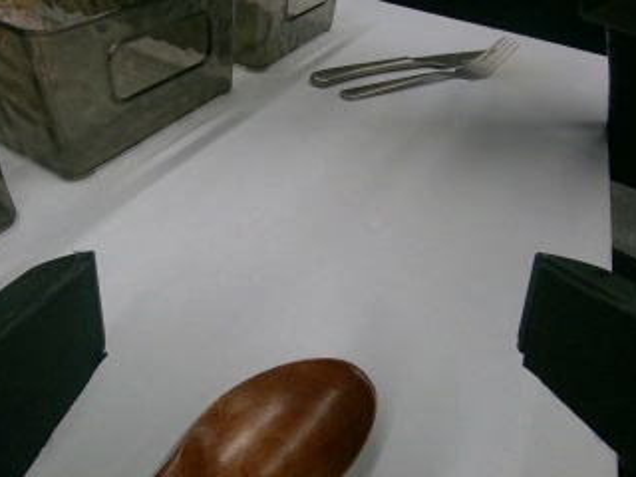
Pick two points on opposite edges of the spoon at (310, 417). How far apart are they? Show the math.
Actual size ~ 5.7 cm
Edges: (199, 417), (374, 417)
Apparent size = 374 - 199 = 175 px
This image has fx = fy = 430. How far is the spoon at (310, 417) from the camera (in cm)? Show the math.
Distance = focal length * actual size / apparent size = 430 * 5.7 / 175 = 14.0 cm
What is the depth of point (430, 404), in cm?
16.3
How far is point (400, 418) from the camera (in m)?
0.158
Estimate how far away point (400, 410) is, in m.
0.160
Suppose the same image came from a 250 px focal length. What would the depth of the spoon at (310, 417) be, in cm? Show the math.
Distance = focal length * actual size / apparent size = 250 * 5.7 / 175 = 8.1 cm
